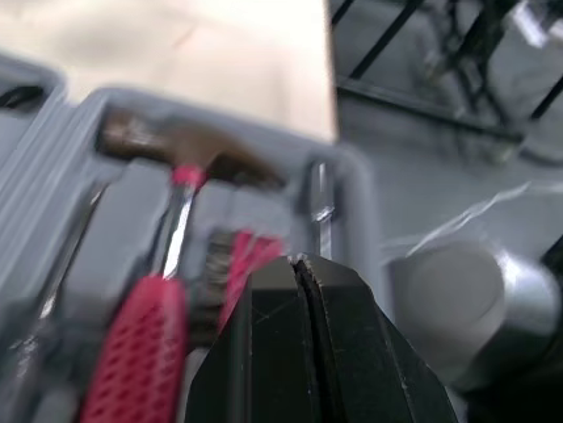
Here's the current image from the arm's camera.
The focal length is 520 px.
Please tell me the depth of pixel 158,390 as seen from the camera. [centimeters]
Depth: 13.1 centimeters.
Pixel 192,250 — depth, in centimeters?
Depth: 17.0 centimeters.
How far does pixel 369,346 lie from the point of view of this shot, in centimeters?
It's about 6.5 centimeters away.
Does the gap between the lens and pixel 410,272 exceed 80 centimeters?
no
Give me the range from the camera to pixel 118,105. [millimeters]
206 millimeters from the camera.
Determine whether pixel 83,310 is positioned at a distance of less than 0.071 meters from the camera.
no
